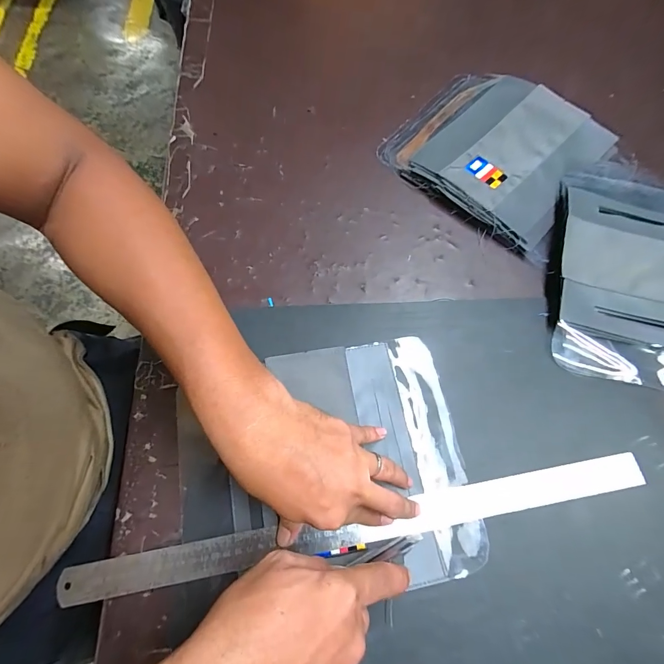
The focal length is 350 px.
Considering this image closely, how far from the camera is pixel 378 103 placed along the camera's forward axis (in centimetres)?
112.0

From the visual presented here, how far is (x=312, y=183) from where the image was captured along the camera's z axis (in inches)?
18.41

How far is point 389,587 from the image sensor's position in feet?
0.813

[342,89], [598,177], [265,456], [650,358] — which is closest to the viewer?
[265,456]

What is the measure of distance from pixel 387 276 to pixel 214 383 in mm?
245

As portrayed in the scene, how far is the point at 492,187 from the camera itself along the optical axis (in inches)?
17.20

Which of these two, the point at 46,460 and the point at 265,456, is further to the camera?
the point at 46,460

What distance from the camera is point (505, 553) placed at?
0.311m

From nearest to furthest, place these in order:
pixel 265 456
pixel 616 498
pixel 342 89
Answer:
pixel 265 456 < pixel 616 498 < pixel 342 89

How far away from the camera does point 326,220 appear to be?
441mm

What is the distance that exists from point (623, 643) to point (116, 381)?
0.555 m

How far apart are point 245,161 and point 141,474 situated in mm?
393

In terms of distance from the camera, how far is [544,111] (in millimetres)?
477

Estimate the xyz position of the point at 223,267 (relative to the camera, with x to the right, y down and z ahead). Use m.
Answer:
(-0.126, -0.075, 0.412)

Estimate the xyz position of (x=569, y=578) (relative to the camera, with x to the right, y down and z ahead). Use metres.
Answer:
(0.205, 0.213, 0.306)

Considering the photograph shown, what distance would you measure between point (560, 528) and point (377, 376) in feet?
0.696

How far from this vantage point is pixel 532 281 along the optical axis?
41.2 cm

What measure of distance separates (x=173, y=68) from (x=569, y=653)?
7.533ft

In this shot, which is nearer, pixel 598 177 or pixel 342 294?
pixel 342 294

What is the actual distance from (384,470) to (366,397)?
0.087 meters

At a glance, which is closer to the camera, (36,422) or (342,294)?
(36,422)

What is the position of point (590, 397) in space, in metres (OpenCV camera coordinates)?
(0.267, 0.068, 0.364)

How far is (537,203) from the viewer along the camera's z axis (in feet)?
1.417
